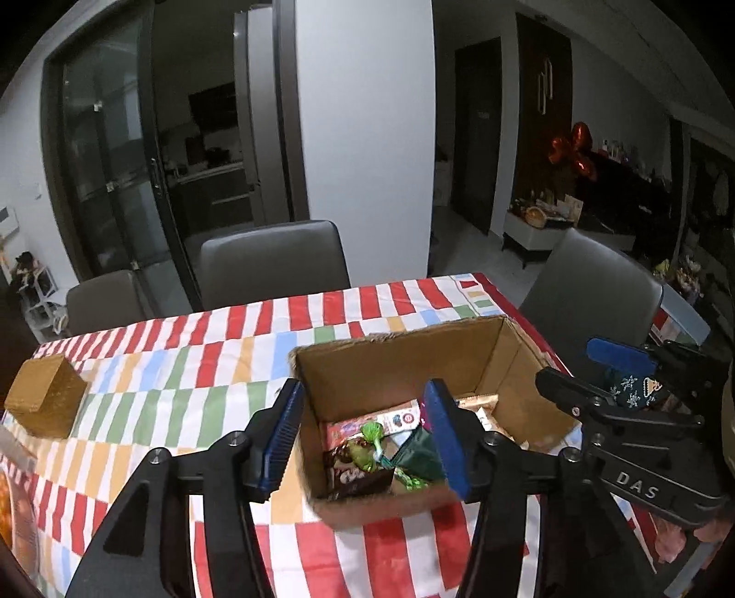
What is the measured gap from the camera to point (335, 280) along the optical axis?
68.4 cm

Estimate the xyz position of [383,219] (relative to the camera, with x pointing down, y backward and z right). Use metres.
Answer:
(-0.446, -1.293, 0.092)

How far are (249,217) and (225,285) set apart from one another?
2.723 metres

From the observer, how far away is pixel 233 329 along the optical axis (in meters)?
0.506

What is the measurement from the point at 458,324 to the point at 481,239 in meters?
2.611

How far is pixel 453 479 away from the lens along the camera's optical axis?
77 millimetres

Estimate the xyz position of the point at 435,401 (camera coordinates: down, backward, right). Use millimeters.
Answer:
(36, -110, 29)

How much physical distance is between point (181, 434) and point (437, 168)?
3472 millimetres

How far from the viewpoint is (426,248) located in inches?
56.51

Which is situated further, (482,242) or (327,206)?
(482,242)

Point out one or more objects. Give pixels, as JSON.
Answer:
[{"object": "gold block", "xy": [44, 400]}]

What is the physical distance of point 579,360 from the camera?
0.589m

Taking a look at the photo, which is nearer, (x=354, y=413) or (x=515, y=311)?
(x=354, y=413)

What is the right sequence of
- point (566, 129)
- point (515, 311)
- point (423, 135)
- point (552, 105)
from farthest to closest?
point (566, 129), point (552, 105), point (423, 135), point (515, 311)

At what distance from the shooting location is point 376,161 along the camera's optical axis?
1114 millimetres

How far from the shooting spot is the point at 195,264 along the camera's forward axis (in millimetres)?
2377

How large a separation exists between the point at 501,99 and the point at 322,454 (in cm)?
282.7

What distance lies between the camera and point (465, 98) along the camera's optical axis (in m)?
2.311
